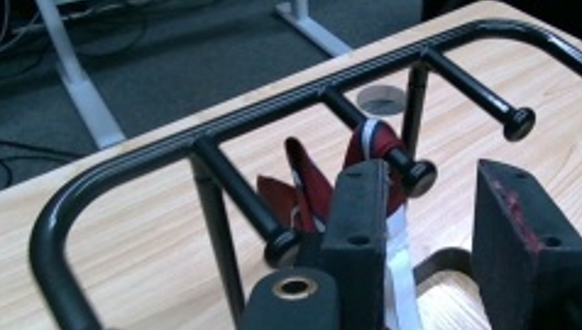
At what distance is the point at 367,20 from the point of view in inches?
75.64

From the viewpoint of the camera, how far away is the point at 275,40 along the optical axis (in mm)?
1830

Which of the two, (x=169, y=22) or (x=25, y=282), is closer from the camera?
(x=25, y=282)

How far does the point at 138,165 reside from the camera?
15.7 cm

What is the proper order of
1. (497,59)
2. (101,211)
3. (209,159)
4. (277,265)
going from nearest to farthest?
(277,265)
(209,159)
(101,211)
(497,59)

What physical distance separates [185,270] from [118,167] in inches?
8.71

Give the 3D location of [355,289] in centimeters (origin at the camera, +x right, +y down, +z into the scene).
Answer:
(0.9, 1.8, 7.5)

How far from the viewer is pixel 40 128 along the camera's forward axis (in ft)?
5.143

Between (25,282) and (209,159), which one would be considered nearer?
(209,159)

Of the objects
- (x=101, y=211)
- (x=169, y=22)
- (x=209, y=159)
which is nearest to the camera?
(x=209, y=159)

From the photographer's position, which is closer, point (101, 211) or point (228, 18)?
point (101, 211)

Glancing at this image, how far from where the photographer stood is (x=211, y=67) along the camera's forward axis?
172.4cm

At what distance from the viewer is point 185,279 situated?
1.175 ft

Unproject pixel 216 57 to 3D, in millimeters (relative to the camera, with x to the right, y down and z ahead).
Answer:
(-230, -344, 1770)

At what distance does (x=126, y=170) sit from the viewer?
155 mm

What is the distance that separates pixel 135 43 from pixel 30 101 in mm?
379

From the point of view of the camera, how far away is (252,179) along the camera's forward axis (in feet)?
1.380

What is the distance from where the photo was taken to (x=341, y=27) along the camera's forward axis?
6.202 ft

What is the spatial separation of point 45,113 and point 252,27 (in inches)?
27.73

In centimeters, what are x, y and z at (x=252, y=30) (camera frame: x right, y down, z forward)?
(-12.2, -46.2, 188.2)

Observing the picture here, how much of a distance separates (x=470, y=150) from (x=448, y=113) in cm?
5.0

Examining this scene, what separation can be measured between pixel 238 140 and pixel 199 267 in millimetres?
129

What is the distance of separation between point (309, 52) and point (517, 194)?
1716 mm
